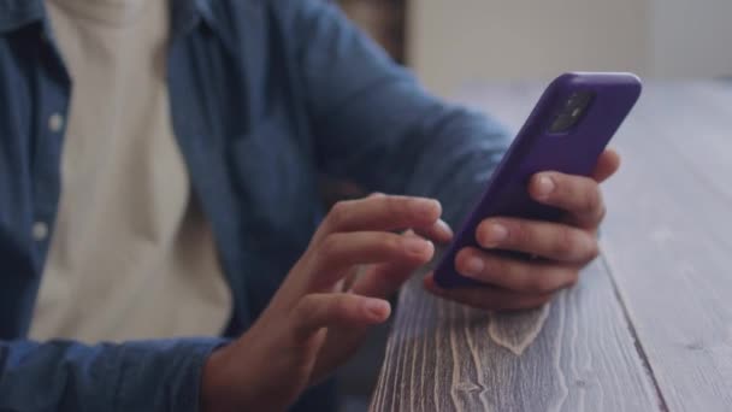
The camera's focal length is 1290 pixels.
What would a ruler say the phone camera module is, lengthwise? No need to be exact.
27 millimetres
Please tell me the depth of the smartphone as seen from the camera. No need to be exact.
652 millimetres
Say the depth of the phone camera module. No need to be exact.
641 millimetres
Give me the longest visible dimension of the smartphone. No need to be exact.
140 millimetres
